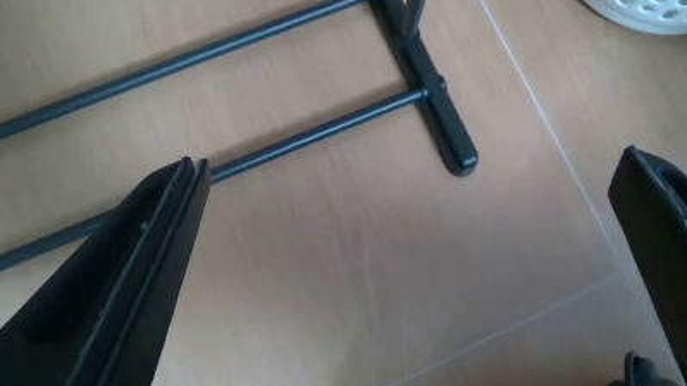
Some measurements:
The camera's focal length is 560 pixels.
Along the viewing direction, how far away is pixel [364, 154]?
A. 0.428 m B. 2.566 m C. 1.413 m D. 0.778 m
D
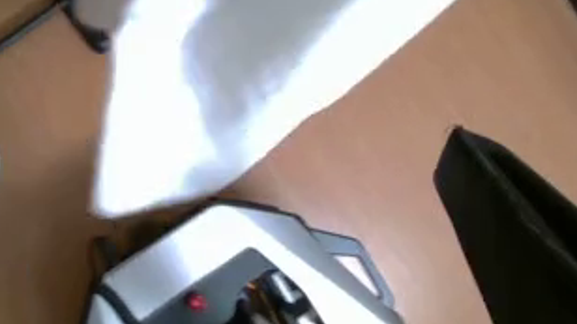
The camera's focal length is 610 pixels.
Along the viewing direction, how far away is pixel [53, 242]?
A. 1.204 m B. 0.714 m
A
